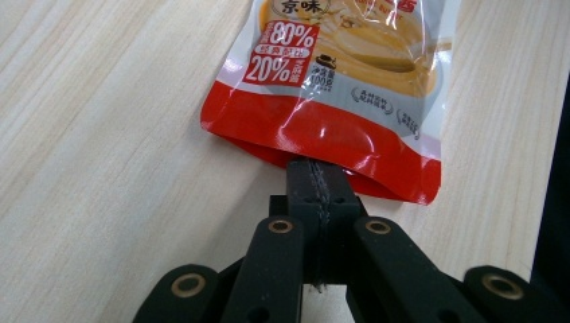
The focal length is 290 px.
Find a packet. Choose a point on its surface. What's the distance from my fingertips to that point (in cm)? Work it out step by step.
Where the fingertips would meet: at (310, 181), depth ≈ 11.4 cm
Packet: at (330, 90), depth ≈ 10.8 cm
Ahead = object depth − fingertip depth = 10.8 − 11.4 = -0.6 cm
Right of the fingertips ≈ 0.7 cm
Down from the fingertips ≈ -3.4 cm
Total distance = √(ahead² + right² + down²) = √((-0.6)² + 0.7² + (-3.4)²) = 3.5 cm
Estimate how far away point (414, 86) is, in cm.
11.8
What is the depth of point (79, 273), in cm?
9.8
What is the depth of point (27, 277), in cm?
9.5
